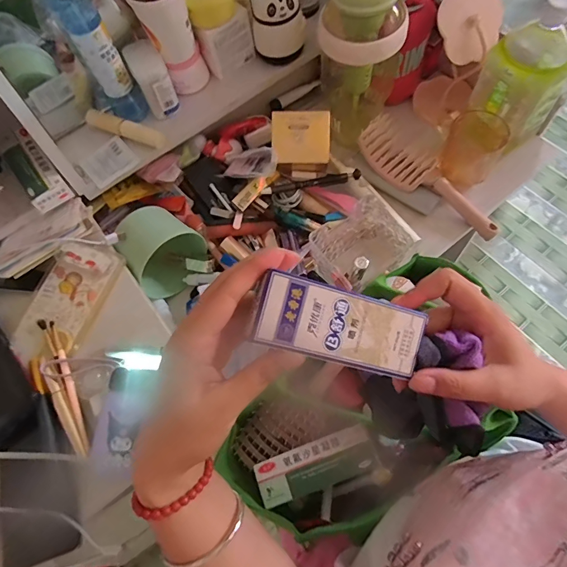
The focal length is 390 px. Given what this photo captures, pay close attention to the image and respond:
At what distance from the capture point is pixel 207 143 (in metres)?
0.618

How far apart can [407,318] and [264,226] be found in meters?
0.335

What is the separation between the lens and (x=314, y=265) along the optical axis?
0.519 metres

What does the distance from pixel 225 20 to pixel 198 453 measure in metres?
0.548

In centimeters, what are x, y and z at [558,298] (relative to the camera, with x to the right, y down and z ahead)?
(80.0, 4.3, 114.0)

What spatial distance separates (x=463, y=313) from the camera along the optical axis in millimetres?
274

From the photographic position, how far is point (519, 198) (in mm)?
1268

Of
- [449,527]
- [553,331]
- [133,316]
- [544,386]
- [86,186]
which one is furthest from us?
[553,331]

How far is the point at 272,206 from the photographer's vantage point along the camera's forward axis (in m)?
0.562

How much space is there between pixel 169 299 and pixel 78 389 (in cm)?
17.8

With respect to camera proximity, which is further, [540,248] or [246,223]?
[540,248]

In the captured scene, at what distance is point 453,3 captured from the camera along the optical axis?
0.518 m

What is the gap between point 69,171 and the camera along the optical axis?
0.494m

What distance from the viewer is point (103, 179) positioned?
530mm

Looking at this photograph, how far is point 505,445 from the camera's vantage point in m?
0.435

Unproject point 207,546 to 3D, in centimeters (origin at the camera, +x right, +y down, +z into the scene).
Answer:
(-4.9, 16.9, 25.1)

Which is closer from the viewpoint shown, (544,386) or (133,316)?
(544,386)

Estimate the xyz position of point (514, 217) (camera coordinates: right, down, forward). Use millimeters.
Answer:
(734, -210, 1243)

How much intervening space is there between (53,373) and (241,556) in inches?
10.46

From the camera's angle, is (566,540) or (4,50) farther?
(4,50)

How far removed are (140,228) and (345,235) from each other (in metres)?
0.268

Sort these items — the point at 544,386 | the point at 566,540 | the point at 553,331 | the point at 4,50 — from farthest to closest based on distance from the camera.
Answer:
1. the point at 553,331
2. the point at 4,50
3. the point at 544,386
4. the point at 566,540

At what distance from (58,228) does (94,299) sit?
9.5 centimetres
